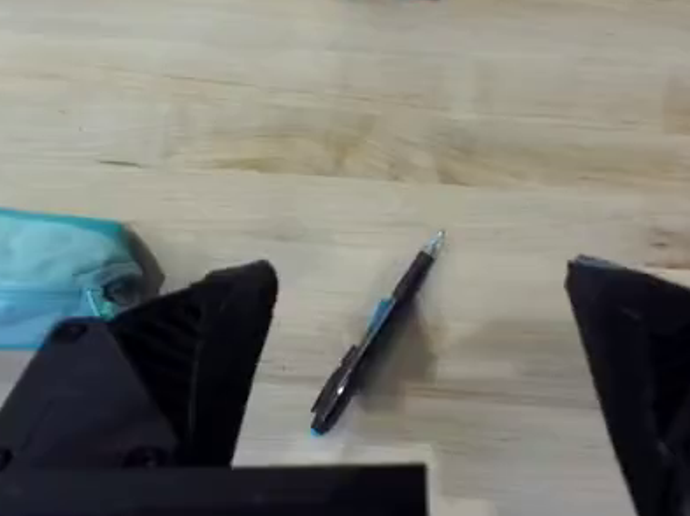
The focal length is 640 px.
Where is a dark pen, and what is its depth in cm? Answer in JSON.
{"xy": [348, 376], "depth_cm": 38.8}
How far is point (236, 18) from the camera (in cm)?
45.2
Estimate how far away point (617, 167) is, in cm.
41.9
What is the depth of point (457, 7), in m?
0.448
